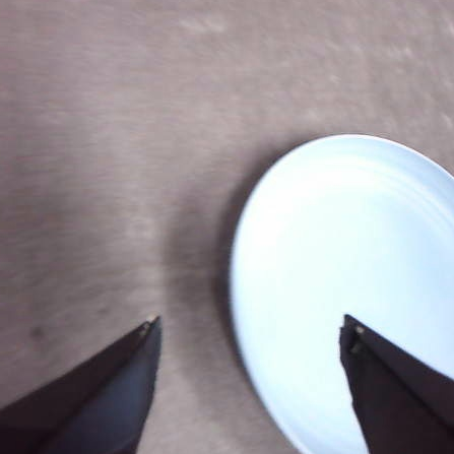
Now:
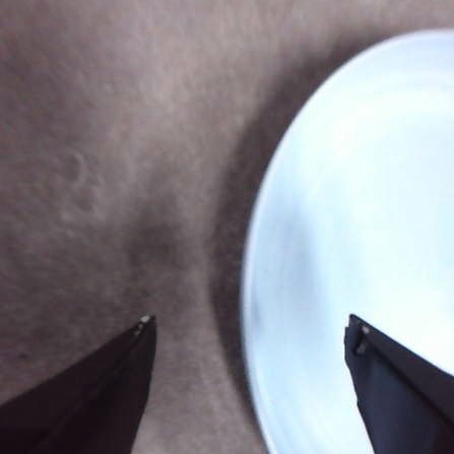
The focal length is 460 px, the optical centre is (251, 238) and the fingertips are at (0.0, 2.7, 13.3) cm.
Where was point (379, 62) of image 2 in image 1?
[319, 150]
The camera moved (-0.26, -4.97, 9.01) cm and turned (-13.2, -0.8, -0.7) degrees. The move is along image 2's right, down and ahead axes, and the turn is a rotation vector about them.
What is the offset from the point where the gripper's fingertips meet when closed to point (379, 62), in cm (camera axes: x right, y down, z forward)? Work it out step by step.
Same point in image 1: (319, 150)
Lens distortion: small
Corrected for the turn = (319, 150) rotated by (13.2, 0.8, 0.7) degrees = (333, 34)
Parallax in x = 333 - 379 = -46 px
Pixels from centre = 333 - 251 = 82 px
Depth = (focal length × move right - pixels from centre × move ahead) / parallax = (460 × (-0.26) - 82 × 9.01) / (-46) = (-119.6 - 738.82) / (-46) = -858.42 / (-46) = 18.7 cm
Right of the camera = (x - centre x) × depth / focal length = (379 - 251) × 18.7 / 460 = 5.2 cm
Down from the camera = (y - centre y) × depth / focal length = (62 - 238) × 18.7 / 460 = -7.2 cm
From the fingertips = (right, down, depth) - fingertips = (5.2, -7.2, 18.7) - (0.0, 2.7, 13.3) = (5.2, -9.9, 5.4) cm
Between the fingers? no
